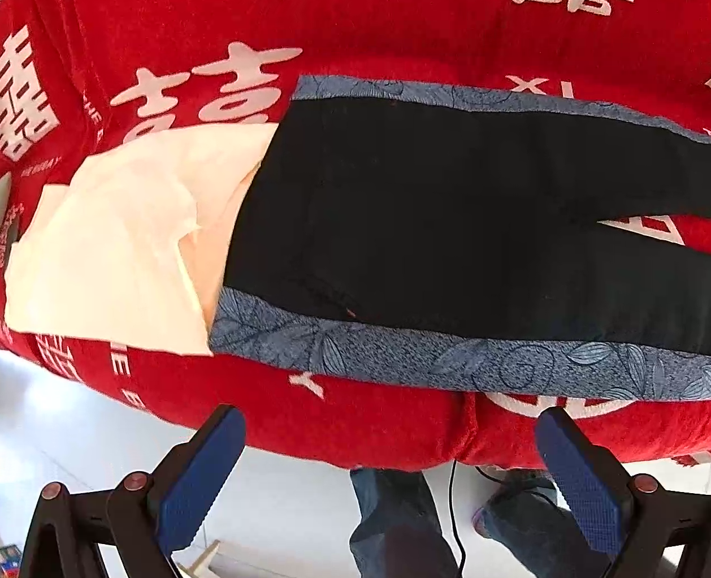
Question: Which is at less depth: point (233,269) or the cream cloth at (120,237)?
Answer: point (233,269)

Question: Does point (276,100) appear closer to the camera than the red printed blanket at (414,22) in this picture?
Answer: no

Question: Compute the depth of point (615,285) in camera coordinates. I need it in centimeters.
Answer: 24.3 cm

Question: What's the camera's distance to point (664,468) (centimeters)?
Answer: 53.3 cm

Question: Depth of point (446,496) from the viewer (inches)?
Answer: 25.6 in

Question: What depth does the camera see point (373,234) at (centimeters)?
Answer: 30.3 cm

